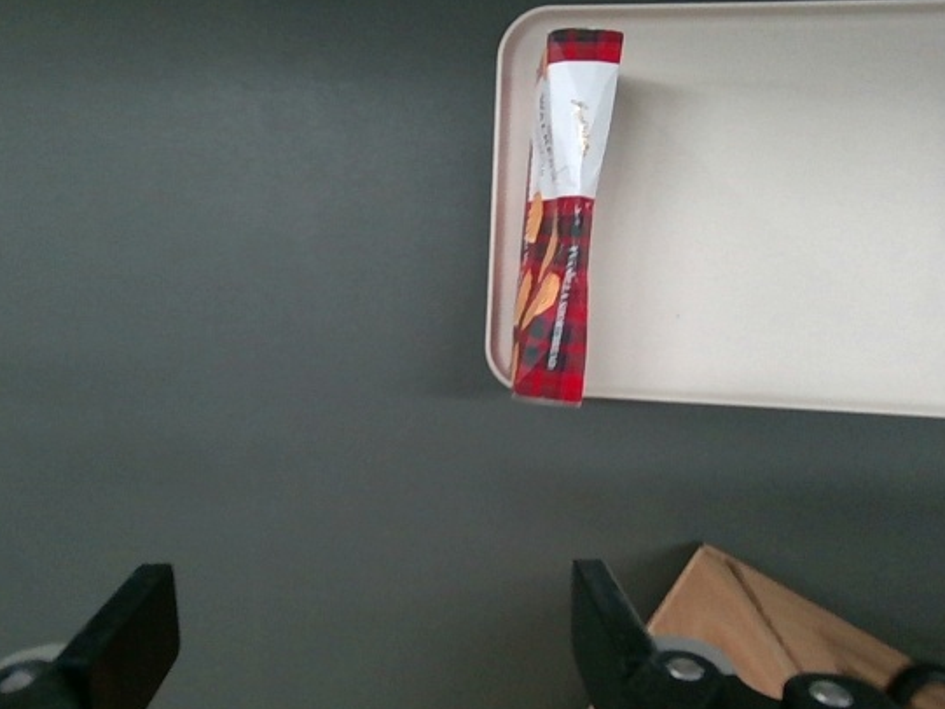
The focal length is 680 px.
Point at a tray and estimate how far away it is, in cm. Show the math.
Pixel: (781, 262)
Endpoints: (729, 4), (729, 402)
Span in the image = 402 - 4 = 398 px
Real span ~ 26.4 cm
Distance from the camera = focal length * real span / span in the image = 680 * 26.4 / 398 = 45.1 cm
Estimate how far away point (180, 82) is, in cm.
50.3
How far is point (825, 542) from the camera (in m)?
0.485
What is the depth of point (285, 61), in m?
0.489
